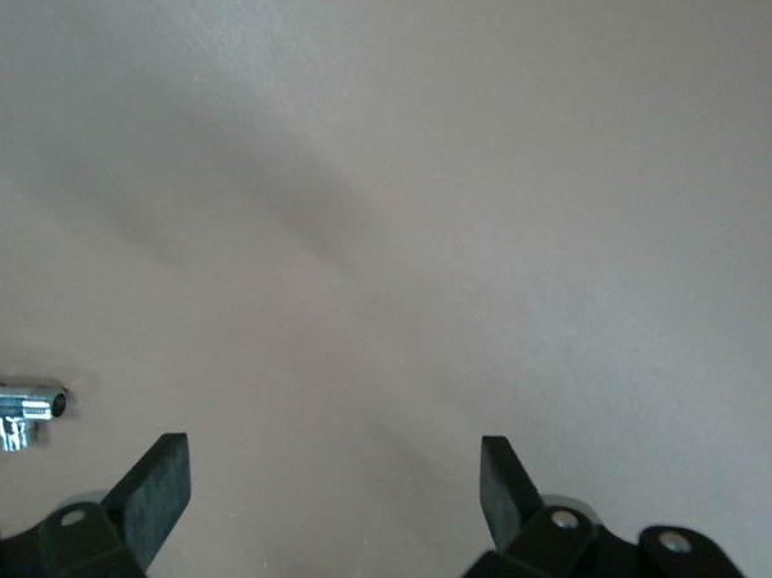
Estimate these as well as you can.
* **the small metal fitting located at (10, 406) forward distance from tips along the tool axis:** 12.3 cm.
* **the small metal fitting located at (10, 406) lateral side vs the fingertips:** Left.
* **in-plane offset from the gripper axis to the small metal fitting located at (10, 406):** Left 19.9 cm; down 2.6 cm.
